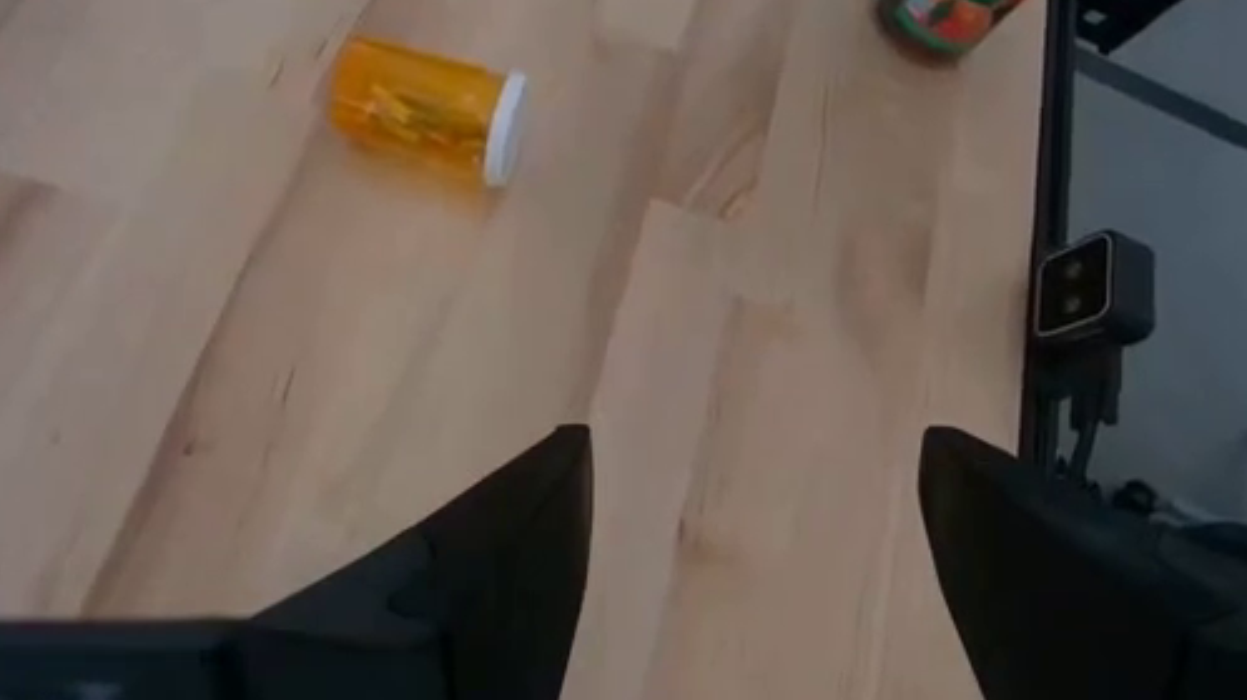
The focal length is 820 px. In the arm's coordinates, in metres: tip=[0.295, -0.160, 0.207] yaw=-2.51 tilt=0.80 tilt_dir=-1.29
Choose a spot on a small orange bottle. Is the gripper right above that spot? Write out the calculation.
Small orange bottle: pixel (422, 106)
Going straight down, the gripper lands at: (532, 589)
Gap right in the image ~ -0.059 m
Gap up in the image ~ 0.168 m
Image right, in the arm's axes = (cos(yaw), sin(yaw)) = (cos(-2.51), sin(-2.51)) = (-0.807, -0.590)
Image up, in the arm's axes = (-sin(yaw), cos(yaw)) = (0.590, -0.807)
Move = gap right * image right + gap up * image up = -0.059 * (-0.807, -0.590) + 0.168 * (0.590, -0.807) = (0.147, -0.101) m
Goal = tip + move = (0.295, -0.160) + (0.147, -0.101) = (0.442, -0.261) m
Distance to move = sqrt(0.147**2 + (-0.101)**2) = 0.178 m
Lined up (within 0.02 m)? 0.178 >= 0.02, so no
